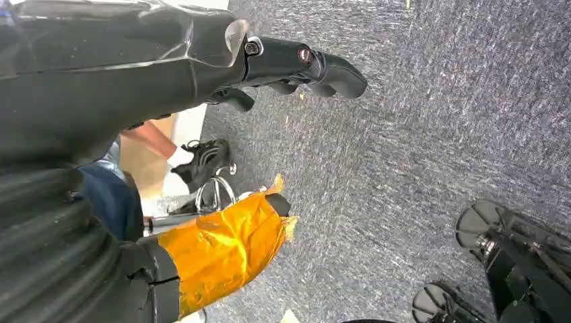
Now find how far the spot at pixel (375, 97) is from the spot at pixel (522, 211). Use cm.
about 34.5 cm

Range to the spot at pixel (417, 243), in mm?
about 579 mm

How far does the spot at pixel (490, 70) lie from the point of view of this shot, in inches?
about 19.0 in

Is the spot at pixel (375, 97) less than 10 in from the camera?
no

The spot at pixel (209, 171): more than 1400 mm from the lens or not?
no

